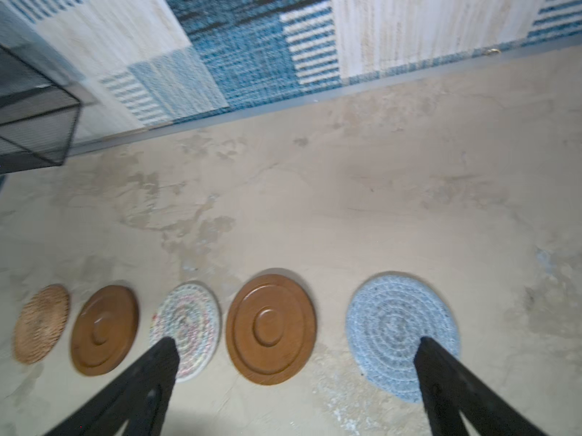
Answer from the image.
From where the camera is, is pixel (x=397, y=23) the more distant one compared to pixel (x=521, y=136)? -> yes
From where the camera is, is pixel (x=267, y=321) the more distant one compared to pixel (x=71, y=383)? -> no
From where the camera is, is pixel (x=118, y=299) the more distant one compared to pixel (x=503, y=291)? -> yes
If you measured straight from pixel (x=503, y=291) to pixel (x=267, y=321) with a ruler, what would you get? No need to be exact. -> 25 centimeters
For this image, determine the depth of pixel (x=316, y=360). No need to be exact. -> 27 centimeters
